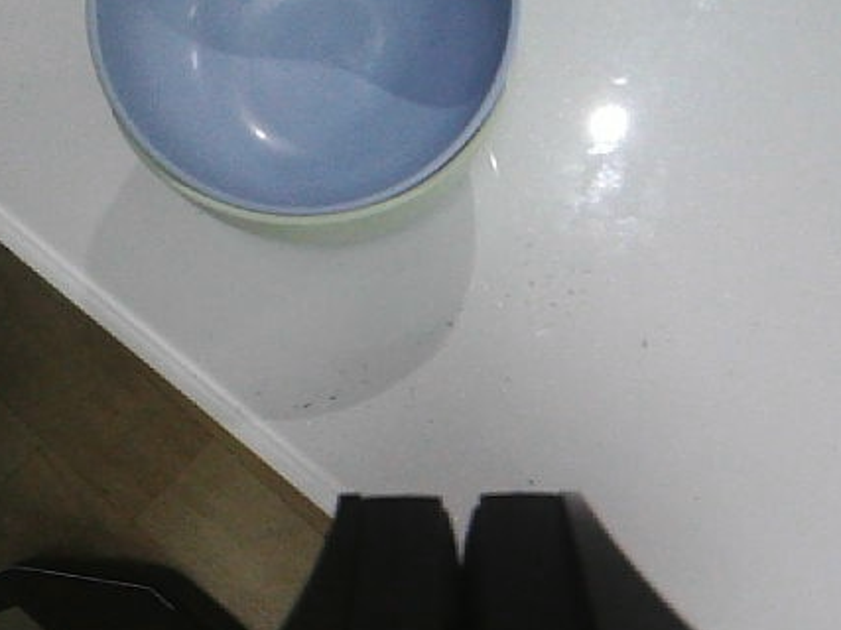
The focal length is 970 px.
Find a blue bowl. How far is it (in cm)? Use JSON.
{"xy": [302, 14], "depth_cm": 36.3}
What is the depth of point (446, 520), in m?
0.108
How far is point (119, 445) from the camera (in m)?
1.048
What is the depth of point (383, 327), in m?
0.347
